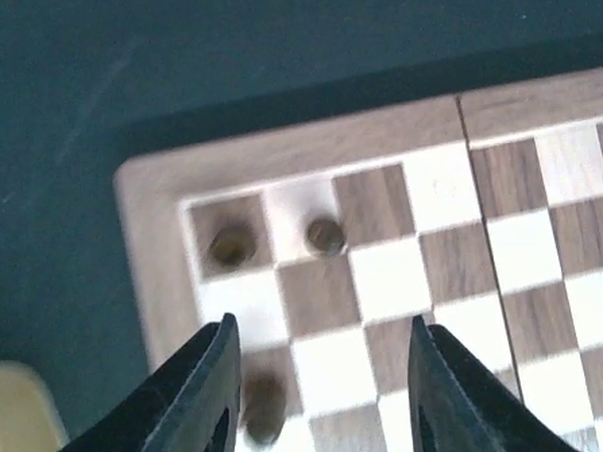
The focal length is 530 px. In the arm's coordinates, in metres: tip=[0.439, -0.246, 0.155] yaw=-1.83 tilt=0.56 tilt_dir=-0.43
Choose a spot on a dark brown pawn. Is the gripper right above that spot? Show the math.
Dark brown pawn: at (325, 238)
Where the gripper would land: (296, 281)
Gap right in the image ≈ 0.011 m
Gap up in the image ≈ 0.017 m
Image right, in the arm's axes = (cos(yaw), sin(yaw)) = (cos(-1.83), sin(-1.83)) = (-0.256, -0.967)
Image up, in the arm's axes = (-sin(yaw), cos(yaw)) = (0.967, -0.256)
Move = gap right * image right + gap up * image up = 0.011 * (-0.256, -0.967) + 0.017 * (0.967, -0.256) = (0.014, -0.015) m
New position = tip + move = (0.439, -0.246) + (0.014, -0.015) = (0.453, -0.261) m
Length of the move = sqrt(0.014^2 + (-0.015)^2) = 0.021 m
Lined up (within 0.02 m)? 0.021 >= 0.02, so no
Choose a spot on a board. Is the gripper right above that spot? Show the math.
Board: at (487, 205)
Where the gripper would land: (296, 281)
Gap right in the image ≈ 0.079 m
Gap up in the image ≈ 0.031 m
Image right, in the arm's axes = (cos(yaw), sin(yaw)) = (cos(-1.83), sin(-1.83)) = (-0.256, -0.967)
Image up, in the arm's axes = (-sin(yaw), cos(yaw)) = (0.967, -0.256)
Move = gap right * image right + gap up * image up = 0.079 * (-0.256, -0.967) + 0.031 * (0.967, -0.256) = (0.010, -0.084) m
New position = tip + move = (0.439, -0.246) + (0.010, -0.084) = (0.449, -0.330) m
Length of the move = sqrt(0.010^2 + (-0.084)^2) = 0.085 m
Lined up (within 0.02 m)? 0.085 >= 0.02, so no
